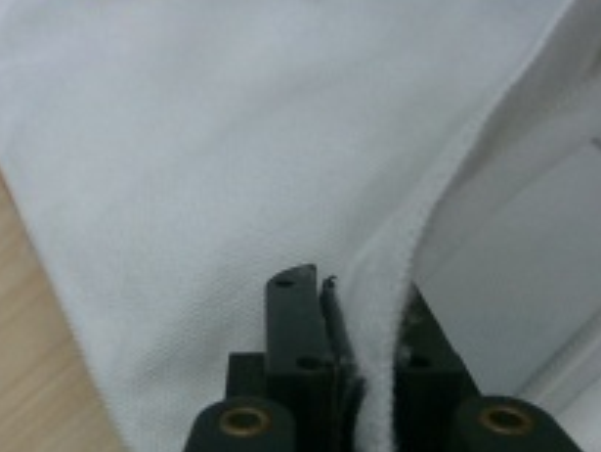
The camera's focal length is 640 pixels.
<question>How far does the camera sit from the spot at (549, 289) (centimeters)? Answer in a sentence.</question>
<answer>Looking through the camera, the spot at (549, 289) is about 13.2 cm away.</answer>
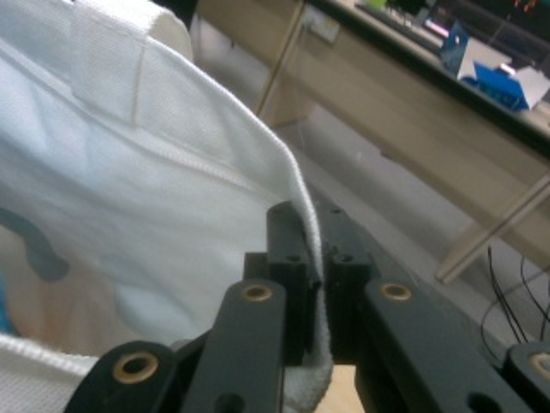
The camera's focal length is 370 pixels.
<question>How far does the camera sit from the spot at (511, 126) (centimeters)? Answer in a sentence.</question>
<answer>Looking through the camera, the spot at (511, 126) is about 135.9 cm away.</answer>
